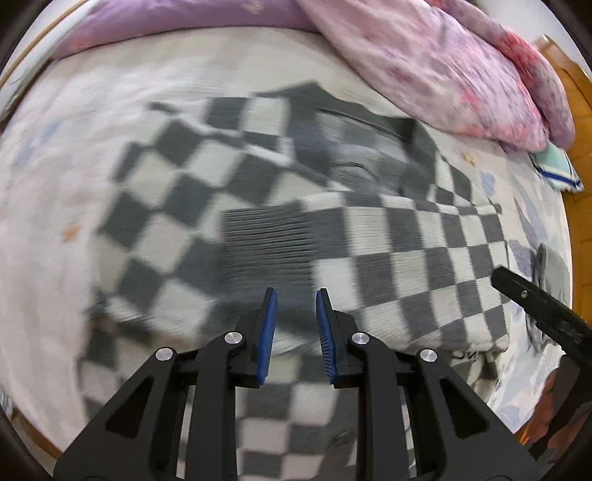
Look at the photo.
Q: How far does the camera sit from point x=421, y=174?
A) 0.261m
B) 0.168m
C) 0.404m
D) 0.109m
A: A
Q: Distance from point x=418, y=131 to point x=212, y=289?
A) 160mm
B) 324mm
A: B
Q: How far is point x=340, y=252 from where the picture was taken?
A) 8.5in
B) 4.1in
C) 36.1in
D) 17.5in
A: A
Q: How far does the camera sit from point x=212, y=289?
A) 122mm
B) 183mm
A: B
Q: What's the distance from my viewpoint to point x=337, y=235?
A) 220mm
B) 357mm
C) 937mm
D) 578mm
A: A
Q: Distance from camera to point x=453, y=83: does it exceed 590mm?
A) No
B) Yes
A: A
